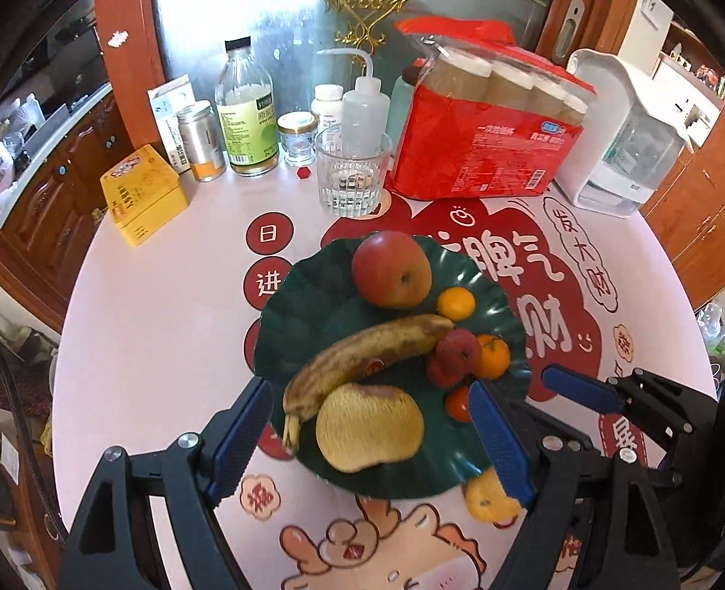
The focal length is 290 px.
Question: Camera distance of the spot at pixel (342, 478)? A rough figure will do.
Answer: Approximately 18 cm.

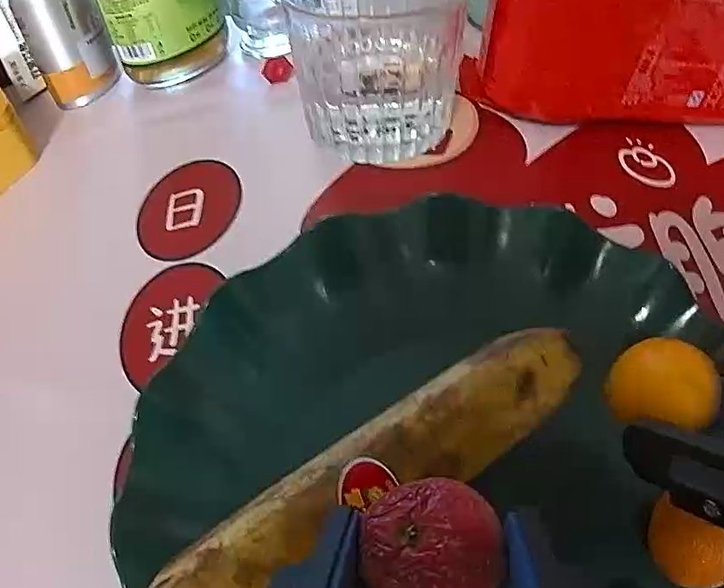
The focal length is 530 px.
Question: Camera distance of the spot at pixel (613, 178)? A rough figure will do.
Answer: Approximately 25 cm.

